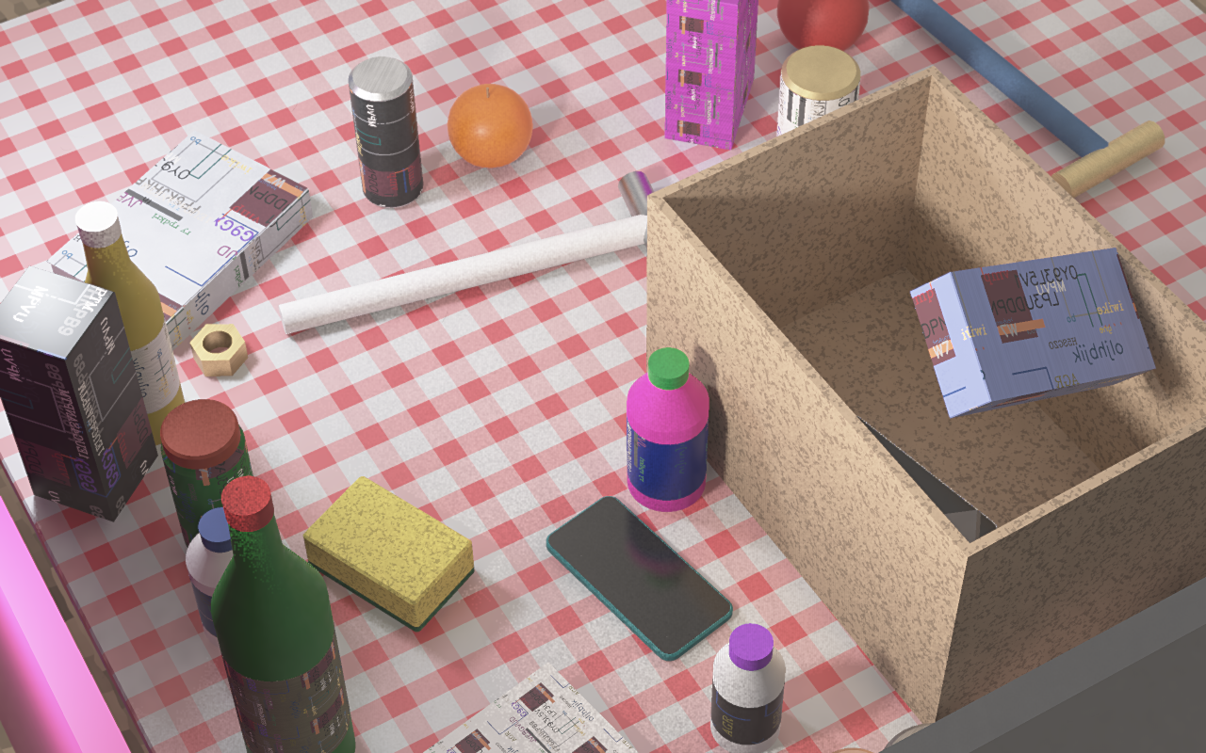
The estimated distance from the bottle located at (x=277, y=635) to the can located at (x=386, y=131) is fifty-seven centimetres.
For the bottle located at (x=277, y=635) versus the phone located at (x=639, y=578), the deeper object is the phone.
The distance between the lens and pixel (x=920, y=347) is one hundred eighty-three centimetres.
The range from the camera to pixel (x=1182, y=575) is one hundred sixty-five centimetres.
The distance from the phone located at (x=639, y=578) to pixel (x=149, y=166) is sixty-two centimetres.
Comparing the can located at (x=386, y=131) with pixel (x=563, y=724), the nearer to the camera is pixel (x=563, y=724).
